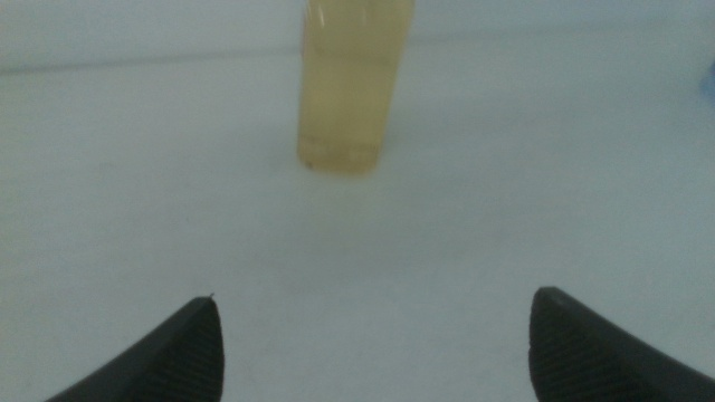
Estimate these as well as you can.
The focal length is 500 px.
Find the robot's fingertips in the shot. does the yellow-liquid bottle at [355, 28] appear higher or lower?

higher

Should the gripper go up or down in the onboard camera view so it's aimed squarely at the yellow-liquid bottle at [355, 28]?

up

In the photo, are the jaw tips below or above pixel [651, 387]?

above

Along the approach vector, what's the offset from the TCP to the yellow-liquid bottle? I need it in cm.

around 20.0 cm

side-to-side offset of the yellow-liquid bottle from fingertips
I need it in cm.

left by 0.5 cm

